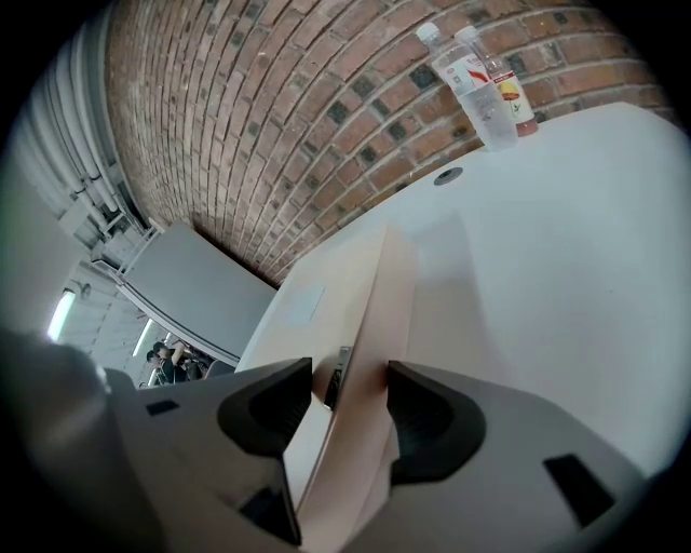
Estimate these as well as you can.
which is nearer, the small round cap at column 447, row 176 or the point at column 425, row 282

The point at column 425, row 282.

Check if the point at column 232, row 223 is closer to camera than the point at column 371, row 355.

No.

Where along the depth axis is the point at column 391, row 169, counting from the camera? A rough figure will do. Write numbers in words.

Thirty-four centimetres.

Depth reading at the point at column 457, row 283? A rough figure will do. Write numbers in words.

Thirteen centimetres.

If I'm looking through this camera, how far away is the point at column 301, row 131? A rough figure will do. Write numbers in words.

Thirty-one centimetres.

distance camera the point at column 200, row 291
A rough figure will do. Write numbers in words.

Seventy-five centimetres.

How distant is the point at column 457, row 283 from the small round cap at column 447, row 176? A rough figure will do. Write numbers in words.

Twenty-three centimetres.

